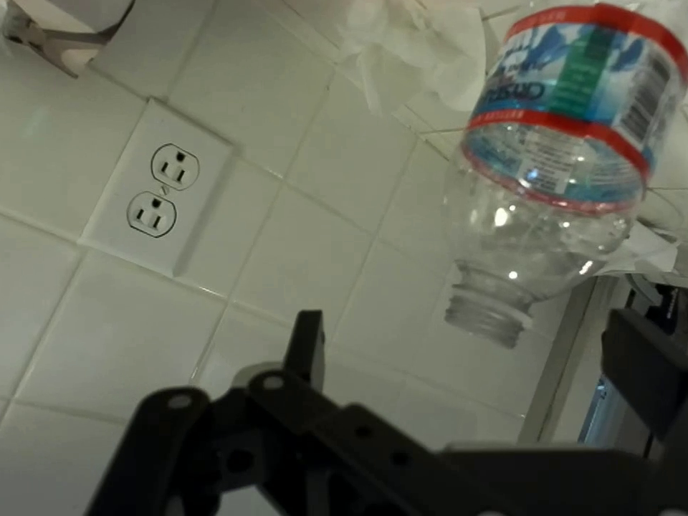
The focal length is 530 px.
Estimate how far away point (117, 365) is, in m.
0.387
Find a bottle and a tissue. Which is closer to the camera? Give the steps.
Bottle: at (557, 151), depth: about 15.3 cm
Tissue: at (414, 47), depth: about 34.2 cm
Comparison: 15.3 < 34.2
Closer: bottle
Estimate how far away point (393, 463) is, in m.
0.084
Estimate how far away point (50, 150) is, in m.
0.345
